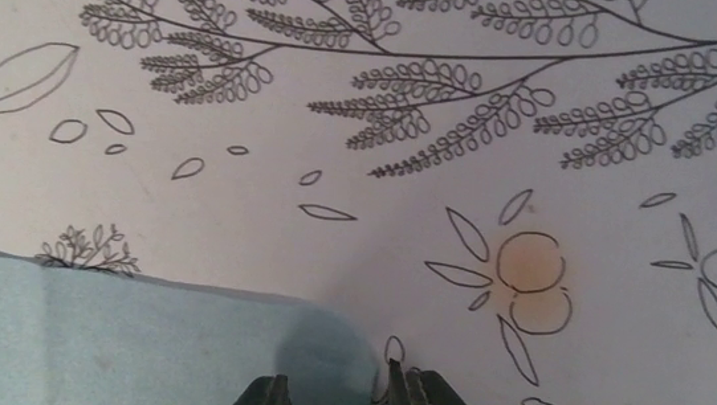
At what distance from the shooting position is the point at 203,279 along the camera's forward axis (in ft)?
0.313

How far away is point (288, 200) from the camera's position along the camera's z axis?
92 millimetres

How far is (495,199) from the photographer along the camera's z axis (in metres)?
0.089

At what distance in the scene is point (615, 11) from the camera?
0.083m

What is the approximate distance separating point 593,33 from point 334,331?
0.200ft

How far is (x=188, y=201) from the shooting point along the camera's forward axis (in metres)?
0.093

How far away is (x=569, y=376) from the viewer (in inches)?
3.68

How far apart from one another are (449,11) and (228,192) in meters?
0.045

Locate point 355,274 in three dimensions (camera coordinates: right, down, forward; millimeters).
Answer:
(-1, 12, 93)

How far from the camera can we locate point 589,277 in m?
0.090

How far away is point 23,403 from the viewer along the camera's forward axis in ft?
0.334

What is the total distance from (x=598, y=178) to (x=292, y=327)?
0.178 feet

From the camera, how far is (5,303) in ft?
0.324

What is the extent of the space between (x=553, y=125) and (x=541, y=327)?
32mm

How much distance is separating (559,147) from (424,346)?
3.8cm

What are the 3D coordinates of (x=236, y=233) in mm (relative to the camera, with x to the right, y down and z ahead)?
(-20, 5, 94)

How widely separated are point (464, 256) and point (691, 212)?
35 millimetres

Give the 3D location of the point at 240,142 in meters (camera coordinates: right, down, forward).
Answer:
(-0.019, -0.010, 0.091)
